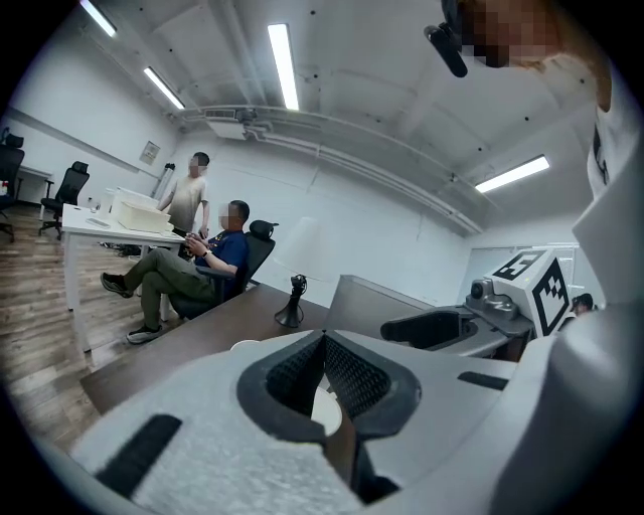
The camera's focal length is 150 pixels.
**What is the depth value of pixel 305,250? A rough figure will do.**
0.4 meters

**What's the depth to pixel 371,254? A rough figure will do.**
2.8 meters

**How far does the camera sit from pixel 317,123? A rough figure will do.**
2.4 meters

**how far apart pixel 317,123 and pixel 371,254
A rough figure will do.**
2.8 meters

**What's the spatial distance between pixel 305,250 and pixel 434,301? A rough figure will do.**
3.1 meters

